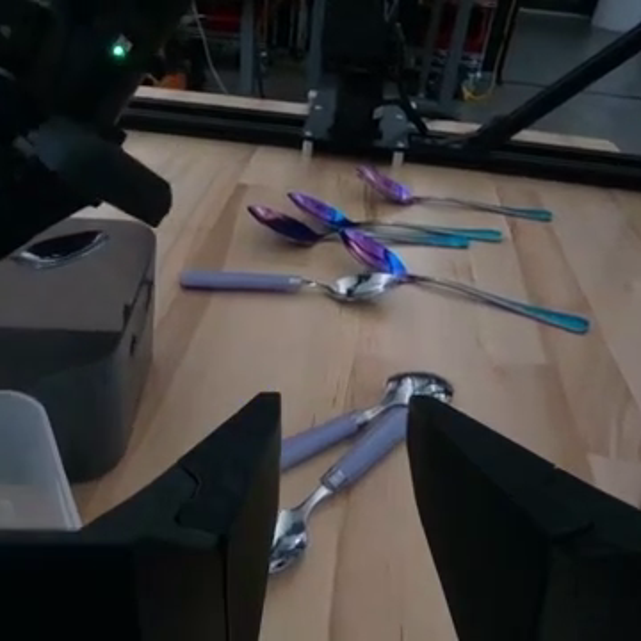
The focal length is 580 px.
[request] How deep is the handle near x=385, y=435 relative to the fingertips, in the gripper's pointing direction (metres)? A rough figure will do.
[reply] Approx. 0.19 metres
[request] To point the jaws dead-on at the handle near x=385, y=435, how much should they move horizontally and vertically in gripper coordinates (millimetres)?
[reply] 38 millimetres right, then 116 millimetres down
